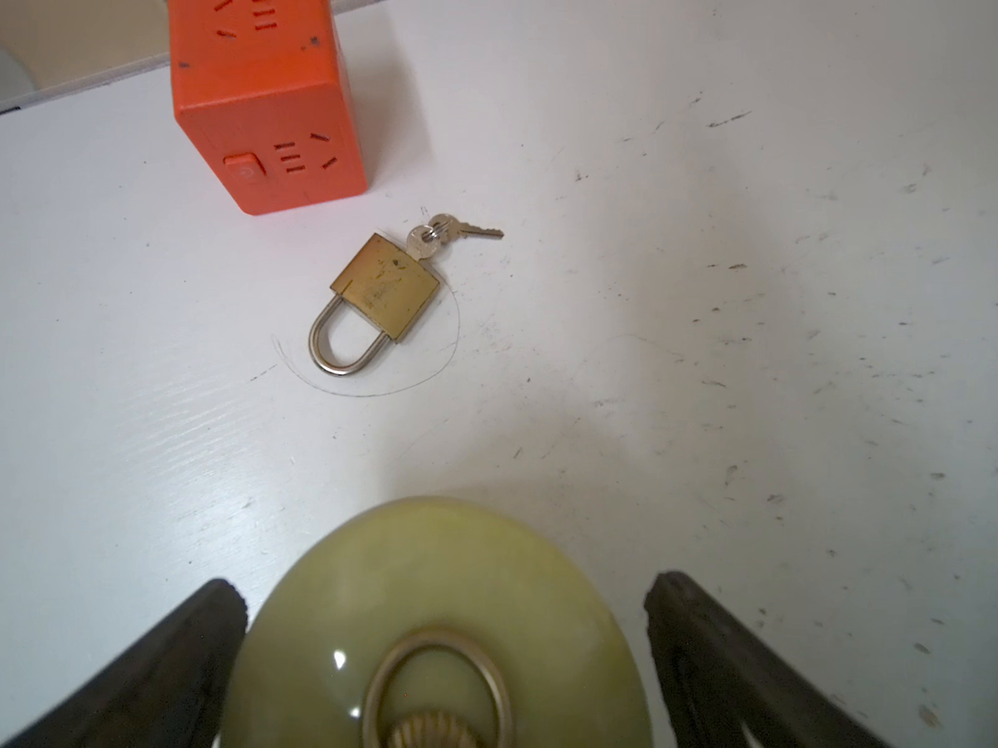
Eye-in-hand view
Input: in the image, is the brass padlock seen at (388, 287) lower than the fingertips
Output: no
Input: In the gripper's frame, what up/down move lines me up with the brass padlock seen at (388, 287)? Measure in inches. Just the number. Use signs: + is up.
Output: 1.5
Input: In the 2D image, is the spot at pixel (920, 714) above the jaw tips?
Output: no
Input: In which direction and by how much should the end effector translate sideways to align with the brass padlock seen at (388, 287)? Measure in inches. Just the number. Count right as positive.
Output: -0.9
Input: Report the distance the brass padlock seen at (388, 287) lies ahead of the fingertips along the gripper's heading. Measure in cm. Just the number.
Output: 10.6
